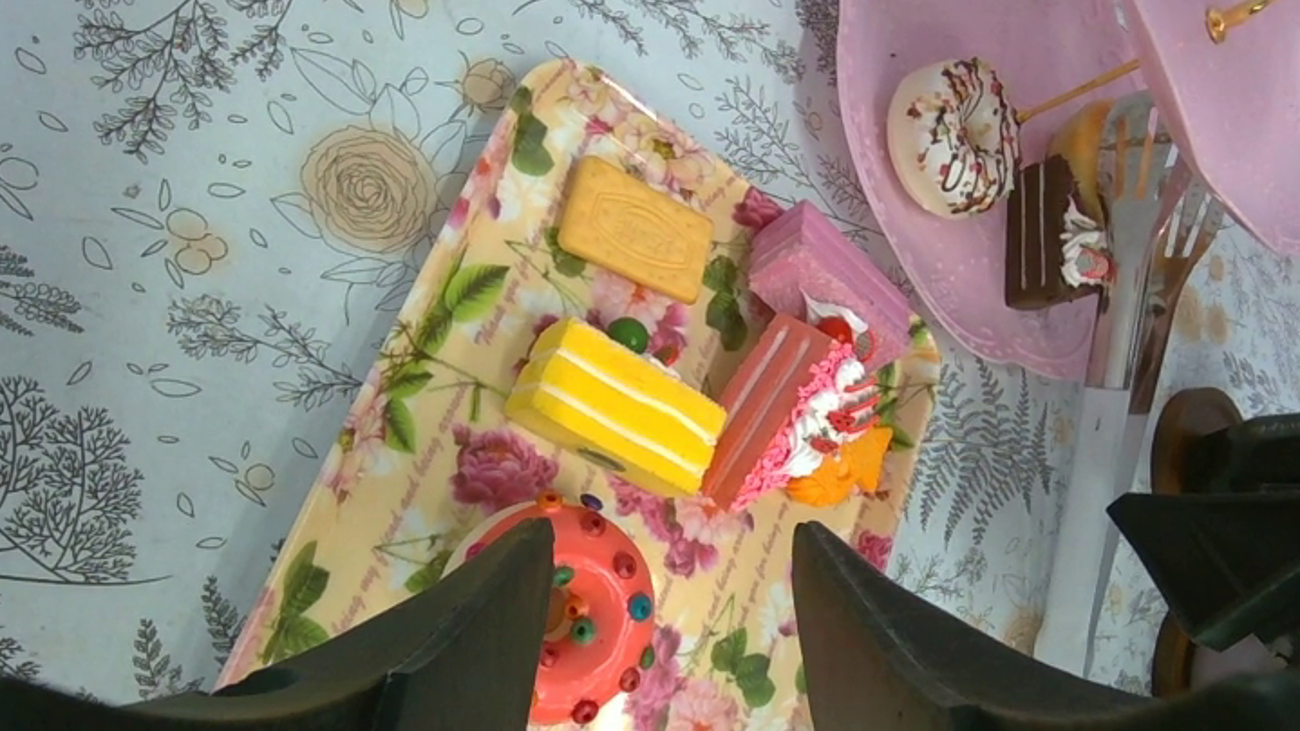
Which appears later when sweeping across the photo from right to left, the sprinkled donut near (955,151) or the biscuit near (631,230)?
The biscuit
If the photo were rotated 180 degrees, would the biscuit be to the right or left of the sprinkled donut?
Right
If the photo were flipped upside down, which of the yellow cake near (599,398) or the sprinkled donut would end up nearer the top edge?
The yellow cake
